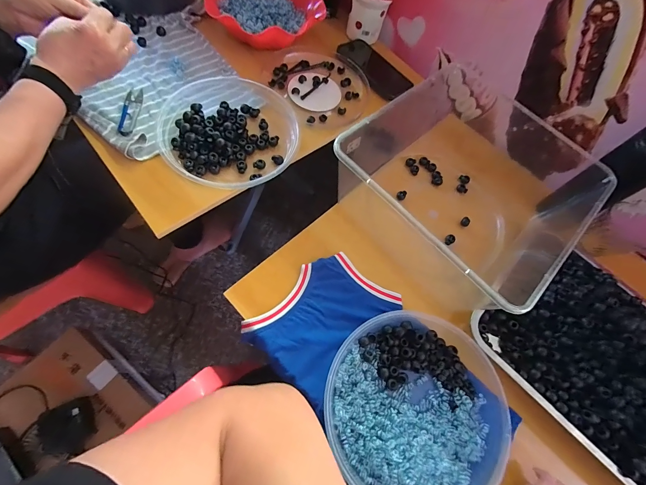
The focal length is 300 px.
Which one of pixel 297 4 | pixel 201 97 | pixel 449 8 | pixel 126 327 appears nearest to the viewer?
pixel 201 97

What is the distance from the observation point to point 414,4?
641mm

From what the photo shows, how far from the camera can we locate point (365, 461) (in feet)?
1.171

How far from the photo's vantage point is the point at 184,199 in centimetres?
43.3

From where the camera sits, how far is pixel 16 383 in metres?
0.672

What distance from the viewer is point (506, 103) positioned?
1.988 feet

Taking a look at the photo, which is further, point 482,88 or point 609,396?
point 482,88

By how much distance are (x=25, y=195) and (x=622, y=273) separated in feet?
3.597

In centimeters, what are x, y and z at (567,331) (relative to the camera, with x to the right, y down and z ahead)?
(33.6, 12.3, 41.2)

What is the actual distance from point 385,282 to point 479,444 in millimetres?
236

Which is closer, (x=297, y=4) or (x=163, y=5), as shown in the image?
(x=163, y=5)

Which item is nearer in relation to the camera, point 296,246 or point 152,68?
point 296,246

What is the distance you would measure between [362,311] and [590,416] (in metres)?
0.316

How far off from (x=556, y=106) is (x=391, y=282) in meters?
0.456

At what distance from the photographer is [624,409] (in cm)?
38.4

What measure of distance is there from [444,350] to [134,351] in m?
0.847

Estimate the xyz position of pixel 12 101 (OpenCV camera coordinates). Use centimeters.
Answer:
(-37.2, -16.9, 35.9)

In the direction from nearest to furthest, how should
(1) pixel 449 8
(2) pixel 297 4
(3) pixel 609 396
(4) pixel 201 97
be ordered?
(3) pixel 609 396 < (4) pixel 201 97 < (1) pixel 449 8 < (2) pixel 297 4

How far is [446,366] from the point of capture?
418 millimetres

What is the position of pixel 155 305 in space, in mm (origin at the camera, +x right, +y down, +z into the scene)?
(-482, 181, 861)

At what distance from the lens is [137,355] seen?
857mm

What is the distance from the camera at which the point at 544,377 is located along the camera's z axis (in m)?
0.408

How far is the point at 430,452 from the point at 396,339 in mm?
134
